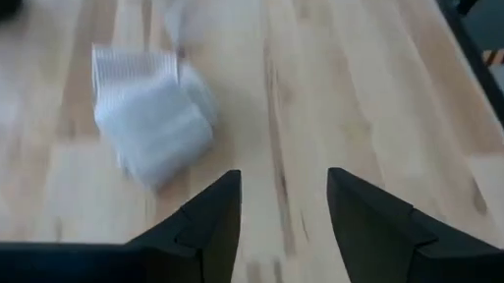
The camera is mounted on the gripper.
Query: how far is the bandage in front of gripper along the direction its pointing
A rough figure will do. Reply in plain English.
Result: Approximately 161mm.
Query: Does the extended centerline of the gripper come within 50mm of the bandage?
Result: Nope.
